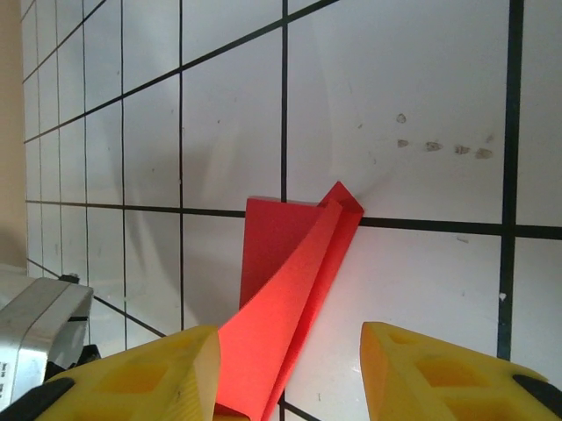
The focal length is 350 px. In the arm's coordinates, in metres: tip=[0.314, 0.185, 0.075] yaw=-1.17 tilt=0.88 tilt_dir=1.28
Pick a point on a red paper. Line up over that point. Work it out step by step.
Red paper: at (293, 269)
Spot straight below the gripper: (396, 302)
Gap right in the image ≈ -0.034 m
Gap up in the image ≈ 0.014 m
Image right, in the arm's axes = (cos(yaw), sin(yaw)) = (cos(-1.17), sin(-1.17)) = (0.390, -0.921)
Image up, in the arm's axes = (-sin(yaw), cos(yaw)) = (0.921, 0.390)
Move = gap right × image right + gap up × image up = -0.034 × (0.390, -0.921) + 0.014 × (0.921, 0.390) = (0.000, 0.037) m
Goal = tip + move = (0.314, 0.185) + (0.000, 0.037) = (0.314, 0.222) m
Distance to move = √(0.000² + 0.037²) = 0.037 m
Already lined up (within 0.02 m)? 0.037 ≥ 0.02, so no
